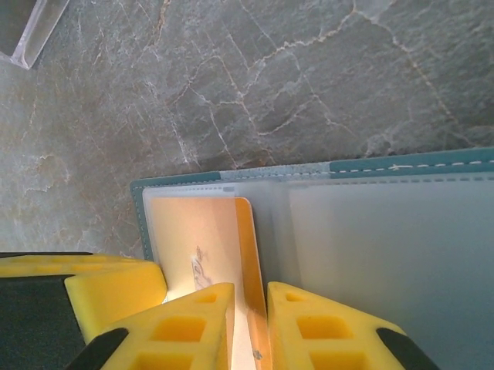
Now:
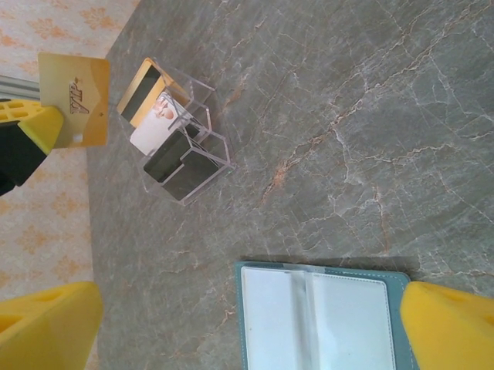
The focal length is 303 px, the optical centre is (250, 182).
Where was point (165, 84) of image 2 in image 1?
out of view
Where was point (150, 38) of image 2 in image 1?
out of view
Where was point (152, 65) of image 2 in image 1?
out of view
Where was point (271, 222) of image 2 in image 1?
[183, 74]
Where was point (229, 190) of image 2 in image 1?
[94, 16]
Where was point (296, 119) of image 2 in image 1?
out of view
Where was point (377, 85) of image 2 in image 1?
out of view
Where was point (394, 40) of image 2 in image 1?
out of view
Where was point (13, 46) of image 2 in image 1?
out of view
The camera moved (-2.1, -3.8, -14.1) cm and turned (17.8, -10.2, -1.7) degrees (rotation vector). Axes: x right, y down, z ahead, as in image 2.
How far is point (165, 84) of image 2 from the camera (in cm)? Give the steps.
Match in image 1: out of view, so can't triangulate
Depth ≈ 28.8 cm
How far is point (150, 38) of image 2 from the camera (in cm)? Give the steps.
Match in image 1: out of view, so can't triangulate
Depth ≈ 44.1 cm
